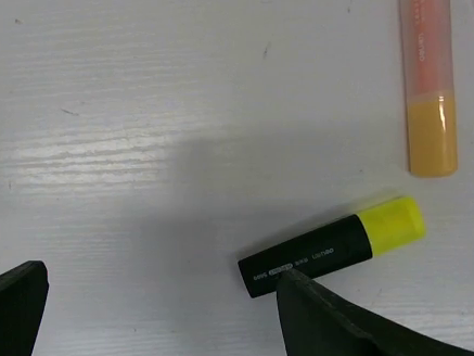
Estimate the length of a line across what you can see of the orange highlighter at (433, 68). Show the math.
Physical size ≈ 2.6 cm
Edges: (404, 70), (451, 68)
Size in pixels = √((451 - 404)² + (70 - 68)²) = 47 px
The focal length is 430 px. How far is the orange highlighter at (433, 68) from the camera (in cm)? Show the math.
Depth = focal length · physical size / size in pixels = 430 · 2.6 / 47 = 23.8 cm
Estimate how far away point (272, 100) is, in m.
0.243
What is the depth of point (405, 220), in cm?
23.9
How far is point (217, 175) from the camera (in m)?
0.249
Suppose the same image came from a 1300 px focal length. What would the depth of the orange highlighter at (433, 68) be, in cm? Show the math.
Depth = focal length · physical size / size in pixels = 1300 · 2.6 / 47 = 71.9 cm
